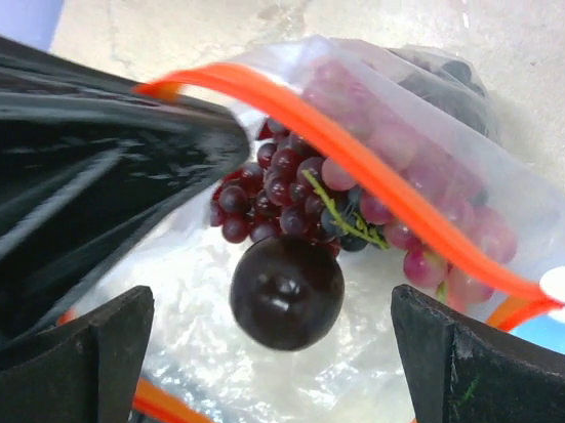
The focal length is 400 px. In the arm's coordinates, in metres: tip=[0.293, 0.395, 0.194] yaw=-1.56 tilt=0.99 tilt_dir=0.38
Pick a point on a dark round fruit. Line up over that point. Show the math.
Dark round fruit: pixel (286, 292)
Where the gripper would land: (329, 282)
Gap right in the picture ≈ -0.016 m
Gap up in the picture ≈ -0.004 m
Picture right, in the arm's axes = (cos(yaw), sin(yaw)) = (cos(-1.56), sin(-1.56)) = (0.011, -1.000)
Picture up, in the arm's axes = (-sin(yaw), cos(yaw)) = (1.000, 0.011)
Move = gap right · picture right + gap up · picture up = -0.016 · (0.011, -1.000) + (-0.004) · (1.000, 0.011) = (-0.004, 0.016) m
New position = tip + move = (0.293, 0.395) + (-0.004, 0.016) = (0.289, 0.411) m
Distance to move = √((-0.004)² + 0.016²) = 0.016 m
Lined up before moving (within 0.02 m)? 0.016 < 0.02, so yes
